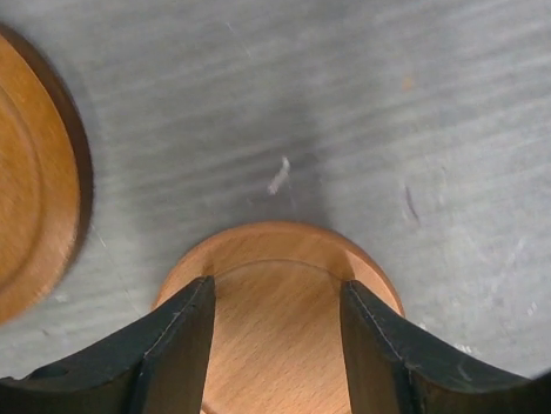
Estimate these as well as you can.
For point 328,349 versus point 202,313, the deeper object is point 328,349.
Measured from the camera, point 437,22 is 13.6 centimeters away.
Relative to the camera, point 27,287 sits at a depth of 15.0 centimeters.
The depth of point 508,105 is 14.0 centimeters.
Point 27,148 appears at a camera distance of 14.0 centimeters.
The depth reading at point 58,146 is 13.8 centimeters.
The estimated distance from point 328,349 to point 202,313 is 5.1 centimeters.
